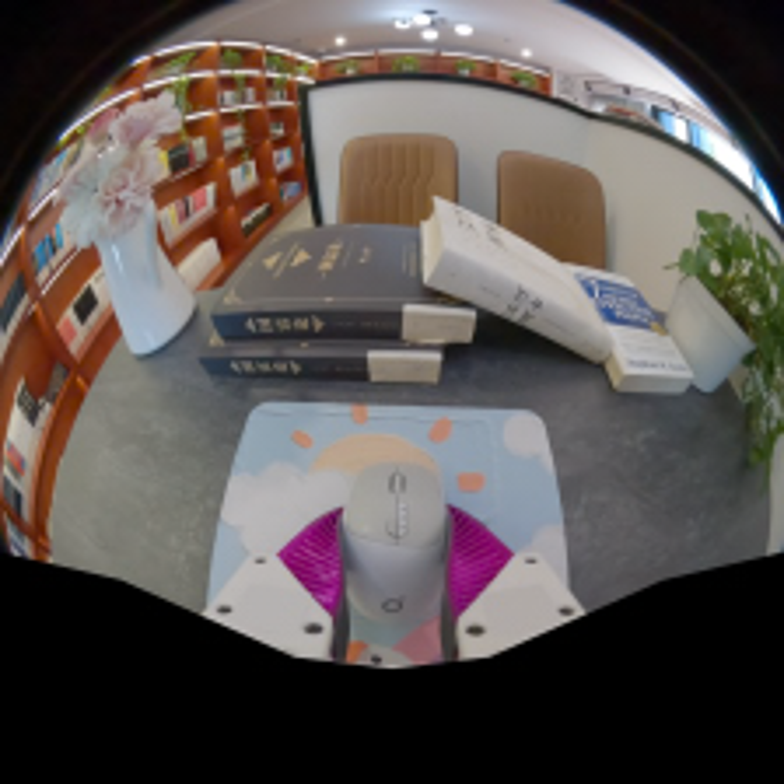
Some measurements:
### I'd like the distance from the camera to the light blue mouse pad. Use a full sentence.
The camera's distance to the light blue mouse pad comes out to 8.7 inches.

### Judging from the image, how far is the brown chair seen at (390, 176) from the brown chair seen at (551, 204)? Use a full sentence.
Measured in 3D, the distance from the brown chair seen at (390, 176) to the brown chair seen at (551, 204) is 21.5 inches.

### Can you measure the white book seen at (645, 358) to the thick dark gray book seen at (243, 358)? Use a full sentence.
The distance of the white book seen at (645, 358) from the thick dark gray book seen at (243, 358) is about 16.2 inches.

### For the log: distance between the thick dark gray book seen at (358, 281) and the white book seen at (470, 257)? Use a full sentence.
A straight line from the thick dark gray book seen at (358, 281) to the white book seen at (470, 257) would be 3.9 inches long.

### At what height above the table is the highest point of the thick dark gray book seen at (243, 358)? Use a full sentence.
Measured up from the table, the highest point of the thick dark gray book seen at (243, 358) is at 1.3 inches.

